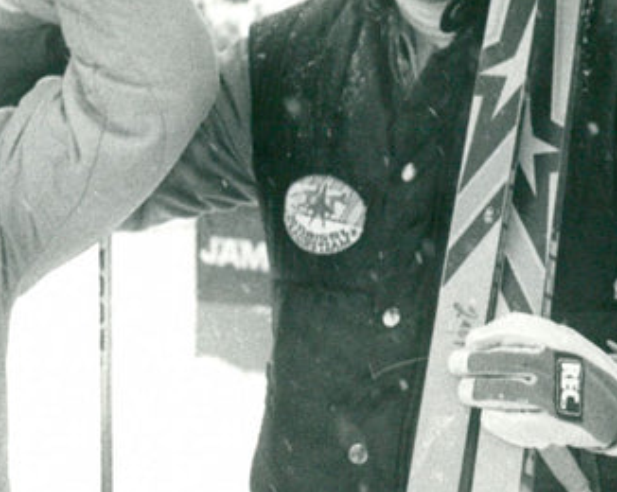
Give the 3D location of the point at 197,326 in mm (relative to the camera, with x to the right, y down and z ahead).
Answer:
(-349, 253, 4357)

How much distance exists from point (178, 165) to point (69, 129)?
0.35 meters

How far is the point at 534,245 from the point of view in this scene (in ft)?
5.12

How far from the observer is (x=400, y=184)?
166 cm

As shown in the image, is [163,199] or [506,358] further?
[163,199]

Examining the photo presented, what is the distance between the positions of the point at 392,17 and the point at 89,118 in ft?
1.50

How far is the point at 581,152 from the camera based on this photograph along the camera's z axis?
1601 millimetres

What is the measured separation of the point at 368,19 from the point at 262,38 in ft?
0.47

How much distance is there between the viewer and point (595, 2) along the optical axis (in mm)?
1626

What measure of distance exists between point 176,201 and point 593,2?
58 centimetres

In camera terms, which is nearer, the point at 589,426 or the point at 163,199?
the point at 589,426

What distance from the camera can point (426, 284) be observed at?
1662 millimetres

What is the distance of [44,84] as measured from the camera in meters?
1.52

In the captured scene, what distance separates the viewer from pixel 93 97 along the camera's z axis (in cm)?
143

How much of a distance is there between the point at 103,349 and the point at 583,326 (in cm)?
66

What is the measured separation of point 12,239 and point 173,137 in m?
0.22

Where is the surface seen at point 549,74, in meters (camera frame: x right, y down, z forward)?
(0.27, -0.19, 1.59)

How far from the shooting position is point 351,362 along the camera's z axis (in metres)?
1.68

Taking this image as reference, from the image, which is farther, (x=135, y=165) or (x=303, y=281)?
(x=303, y=281)

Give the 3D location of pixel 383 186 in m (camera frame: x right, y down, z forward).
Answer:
(0.09, -0.07, 1.67)

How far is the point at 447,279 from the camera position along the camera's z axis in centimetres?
159
